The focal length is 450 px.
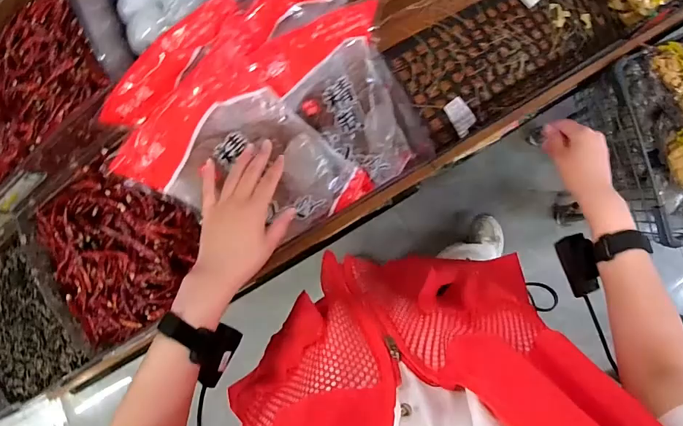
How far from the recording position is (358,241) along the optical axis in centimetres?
136.1

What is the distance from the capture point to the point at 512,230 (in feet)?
4.68

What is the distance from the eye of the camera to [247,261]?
437mm

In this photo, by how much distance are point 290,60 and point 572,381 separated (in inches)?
17.02

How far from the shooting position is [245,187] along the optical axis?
46.8 cm

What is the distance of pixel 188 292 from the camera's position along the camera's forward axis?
1.339ft

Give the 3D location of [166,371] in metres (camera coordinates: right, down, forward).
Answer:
(-0.162, 0.145, 0.371)

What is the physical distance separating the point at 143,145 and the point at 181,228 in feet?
0.60

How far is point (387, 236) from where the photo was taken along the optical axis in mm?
1347

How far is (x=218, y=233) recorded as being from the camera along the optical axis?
1.422 ft

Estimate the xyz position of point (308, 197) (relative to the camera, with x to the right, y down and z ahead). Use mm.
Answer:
(-42, -20, 574)

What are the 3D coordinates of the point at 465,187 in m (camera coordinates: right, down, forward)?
(0.384, -0.077, 1.362)

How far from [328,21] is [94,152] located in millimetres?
376

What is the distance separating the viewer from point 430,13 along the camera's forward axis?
2.306 feet

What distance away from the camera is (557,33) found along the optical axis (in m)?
0.68
